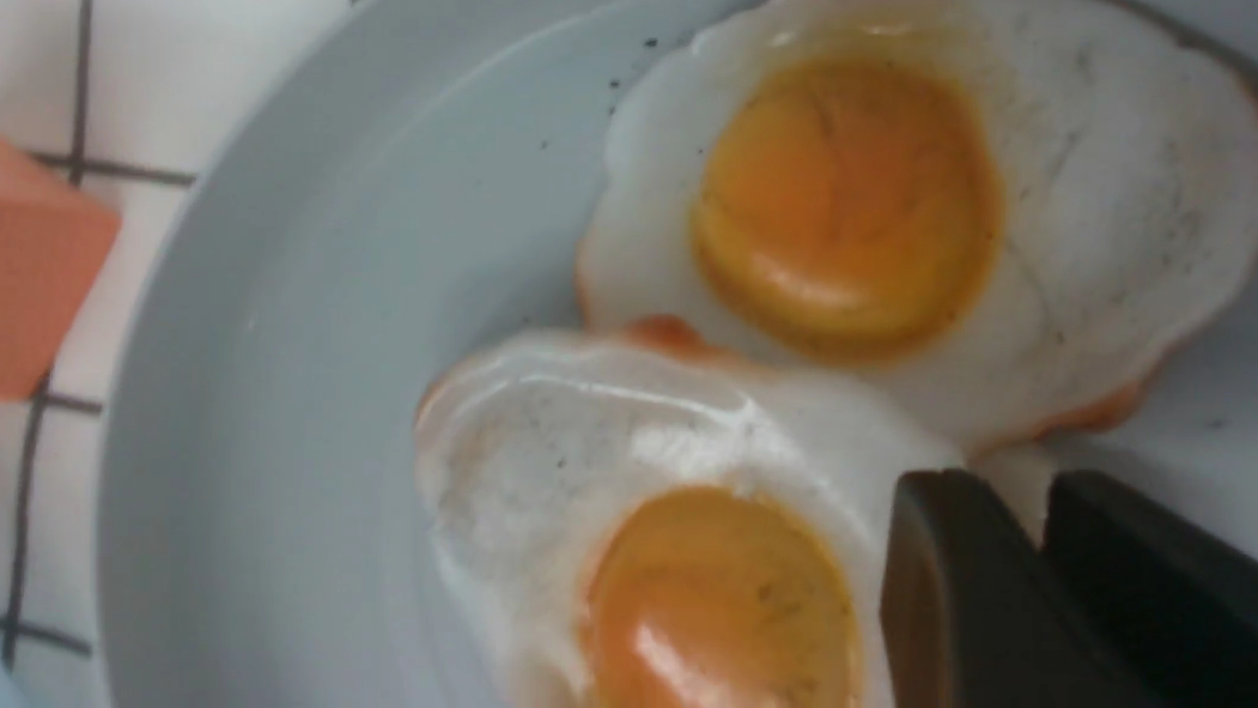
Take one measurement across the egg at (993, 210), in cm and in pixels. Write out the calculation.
Real span: about 8.4 cm
Opposite edges: (629, 93), (1239, 290)
Span in the image = sqrt((1239 - 629)^2 + (290 - 93)^2) = 641 px
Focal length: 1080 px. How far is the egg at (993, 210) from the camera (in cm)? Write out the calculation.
Distance from the camera = focal length * real span / span in the image = 1080 * 8.4 / 641 = 14.2 cm
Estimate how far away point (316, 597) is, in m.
0.180
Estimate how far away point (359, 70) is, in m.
0.172
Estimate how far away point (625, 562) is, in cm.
13.3
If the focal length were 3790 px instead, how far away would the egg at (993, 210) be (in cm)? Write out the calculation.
Distance from the camera = focal length * real span / span in the image = 3790 * 8.4 / 641 = 49.7 cm
